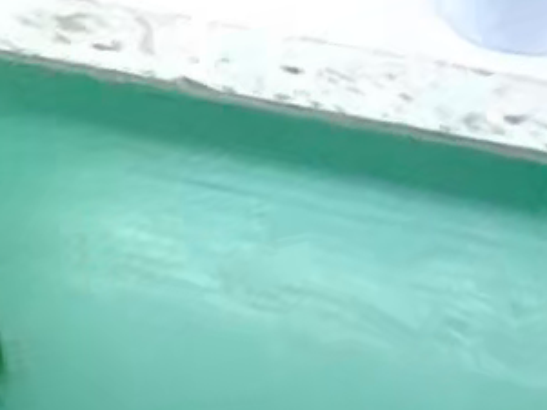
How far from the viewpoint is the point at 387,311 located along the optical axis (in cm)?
47.9

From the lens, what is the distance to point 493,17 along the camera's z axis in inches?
23.61

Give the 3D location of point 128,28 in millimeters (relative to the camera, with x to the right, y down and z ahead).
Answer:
(-72, -88, 599)

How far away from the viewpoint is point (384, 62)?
584mm

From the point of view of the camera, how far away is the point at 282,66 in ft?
1.902

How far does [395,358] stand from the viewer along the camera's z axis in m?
0.474

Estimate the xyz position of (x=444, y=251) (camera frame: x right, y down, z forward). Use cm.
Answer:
(6.9, 1.9, 48.7)

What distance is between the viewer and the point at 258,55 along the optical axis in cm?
58.3

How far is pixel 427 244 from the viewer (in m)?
0.487

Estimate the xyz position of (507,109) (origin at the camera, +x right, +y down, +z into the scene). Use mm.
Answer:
(109, -44, 559)

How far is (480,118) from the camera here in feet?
1.827

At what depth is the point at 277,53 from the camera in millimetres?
584
